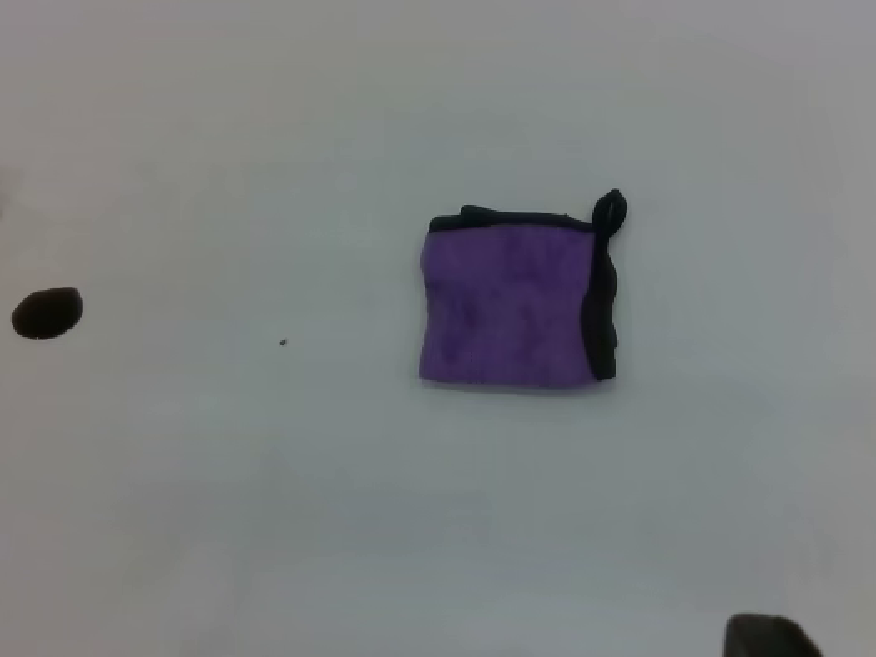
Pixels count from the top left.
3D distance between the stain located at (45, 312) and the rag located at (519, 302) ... 28.9 cm.
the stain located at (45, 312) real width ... 4.4 cm.
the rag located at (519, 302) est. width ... 11.2 cm.
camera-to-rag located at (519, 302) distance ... 58.2 cm.
